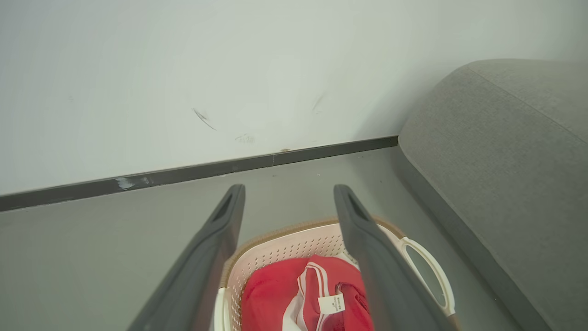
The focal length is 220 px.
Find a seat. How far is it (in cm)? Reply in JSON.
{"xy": [505, 161], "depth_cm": 34.7}
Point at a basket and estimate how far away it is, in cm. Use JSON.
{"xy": [285, 246], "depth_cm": 34.7}
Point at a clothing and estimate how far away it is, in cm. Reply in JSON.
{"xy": [271, 299], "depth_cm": 30.4}
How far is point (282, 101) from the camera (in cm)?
48.4
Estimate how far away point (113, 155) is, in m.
0.458
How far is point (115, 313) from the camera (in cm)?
34.0
